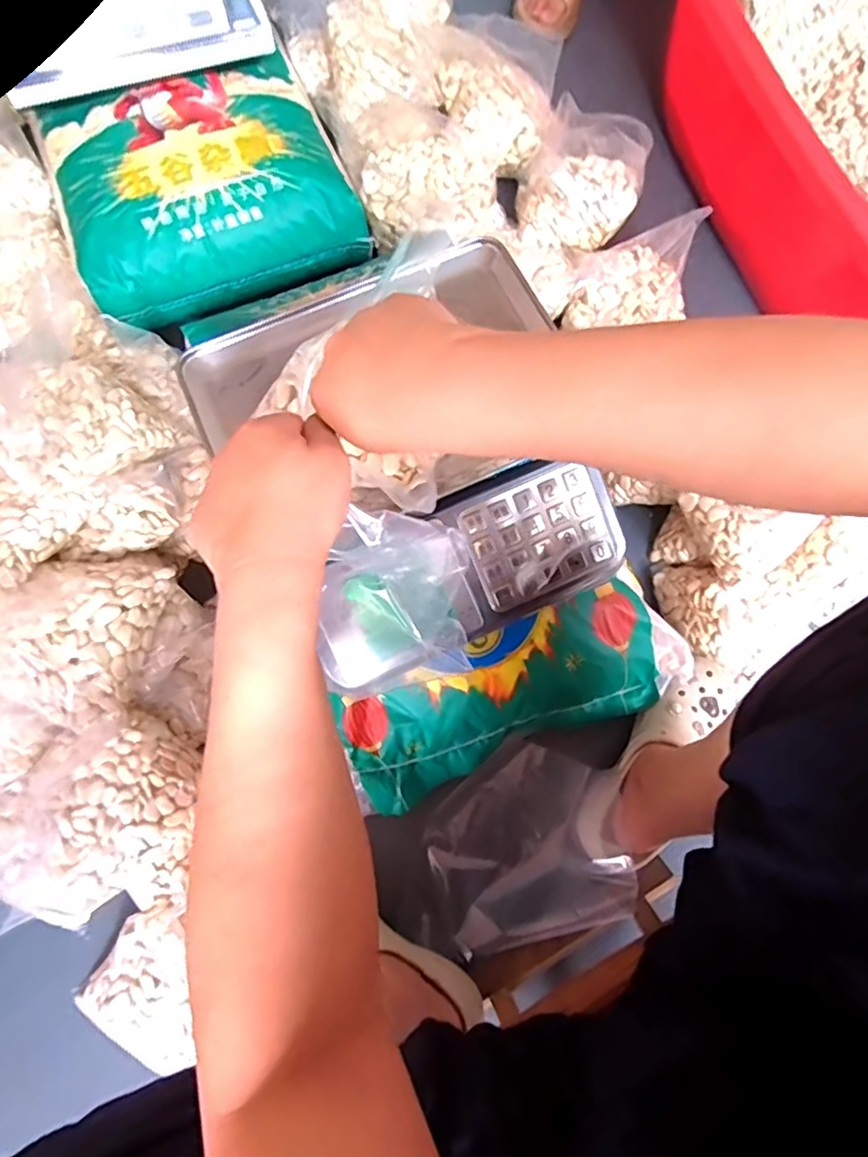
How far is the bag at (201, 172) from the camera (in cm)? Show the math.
Edge pixels: (67, 232), (332, 146)
Physical size ≈ 37.2 cm
Size in pixels = √((332 - 67)² + (232 - 146)²) = 279 px
Focal length ≈ 590 px
Depth = focal length × physical size / size in pixels = 590 × 37.2 / 279 = 78.7 cm
